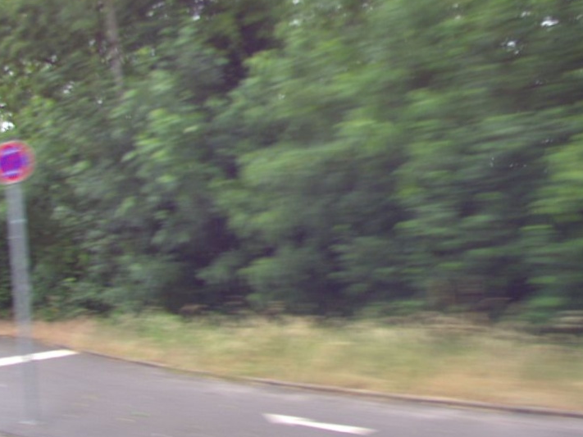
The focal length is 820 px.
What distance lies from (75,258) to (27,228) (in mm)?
1229

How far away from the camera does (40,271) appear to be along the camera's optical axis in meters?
19.5

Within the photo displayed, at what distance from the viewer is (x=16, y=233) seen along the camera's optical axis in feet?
62.2

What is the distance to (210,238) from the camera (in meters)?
15.9

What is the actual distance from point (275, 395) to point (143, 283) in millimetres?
7304

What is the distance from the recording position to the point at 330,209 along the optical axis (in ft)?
42.7

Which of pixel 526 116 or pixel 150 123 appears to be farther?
pixel 150 123

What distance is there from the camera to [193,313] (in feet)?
57.6

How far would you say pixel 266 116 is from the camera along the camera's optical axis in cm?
1517

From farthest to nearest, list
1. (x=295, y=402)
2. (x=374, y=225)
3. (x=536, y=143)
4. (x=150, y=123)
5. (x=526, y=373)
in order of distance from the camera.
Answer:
(x=150, y=123)
(x=374, y=225)
(x=536, y=143)
(x=295, y=402)
(x=526, y=373)

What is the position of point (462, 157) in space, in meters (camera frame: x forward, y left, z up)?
(10.28, -2.16, 0.75)

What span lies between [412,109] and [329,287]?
3.94m

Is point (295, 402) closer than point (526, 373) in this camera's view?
No

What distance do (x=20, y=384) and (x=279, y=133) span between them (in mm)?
6702

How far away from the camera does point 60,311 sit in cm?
1925

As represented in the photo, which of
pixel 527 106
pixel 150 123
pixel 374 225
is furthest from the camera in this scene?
pixel 150 123

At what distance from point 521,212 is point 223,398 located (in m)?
4.05

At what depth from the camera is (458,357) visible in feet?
28.9

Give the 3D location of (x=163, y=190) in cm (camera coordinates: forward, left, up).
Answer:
(1510, 232, 48)

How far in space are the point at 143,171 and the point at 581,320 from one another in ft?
35.2

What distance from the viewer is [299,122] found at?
14151mm

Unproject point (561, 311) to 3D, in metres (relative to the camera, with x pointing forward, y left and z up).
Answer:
(8.80, -2.97, -0.99)

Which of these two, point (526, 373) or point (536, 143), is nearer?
point (526, 373)
